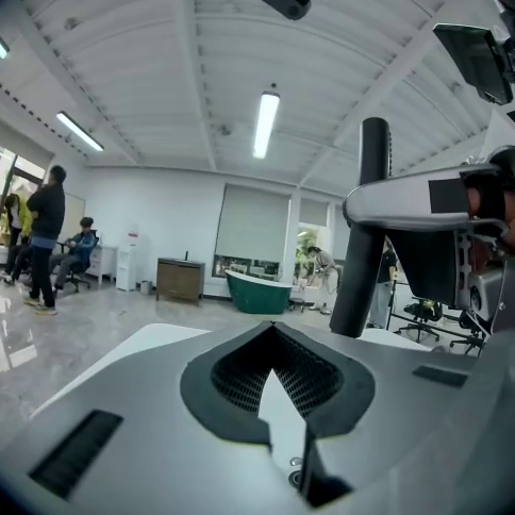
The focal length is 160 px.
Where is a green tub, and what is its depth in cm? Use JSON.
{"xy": [260, 289], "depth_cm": 256.8}
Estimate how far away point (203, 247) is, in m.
3.142
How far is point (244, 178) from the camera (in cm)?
339.6
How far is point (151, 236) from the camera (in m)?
2.870
